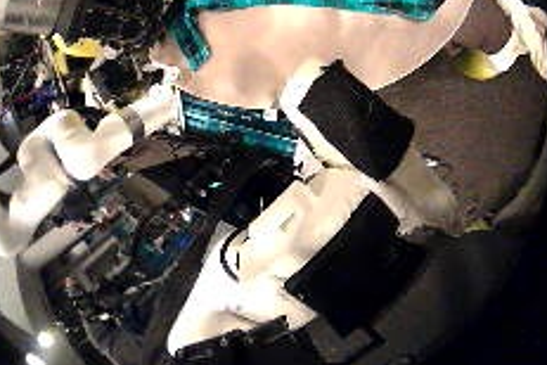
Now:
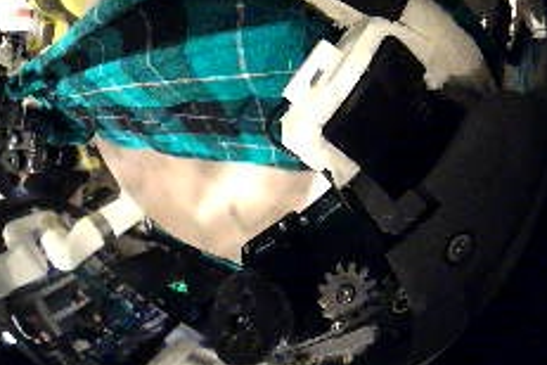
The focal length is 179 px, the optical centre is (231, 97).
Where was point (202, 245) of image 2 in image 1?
[249, 99]
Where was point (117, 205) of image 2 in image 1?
[147, 100]
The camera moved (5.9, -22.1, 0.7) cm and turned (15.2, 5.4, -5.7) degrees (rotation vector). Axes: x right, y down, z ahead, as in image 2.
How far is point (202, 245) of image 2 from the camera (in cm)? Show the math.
Match in image 1: (249, 99)
Lens distortion: too large to triangulate
Depth ~ 30.7 cm
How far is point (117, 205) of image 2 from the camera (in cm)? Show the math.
Match in image 1: (147, 100)
Lens distortion: too large to triangulate
Depth ~ 43.0 cm
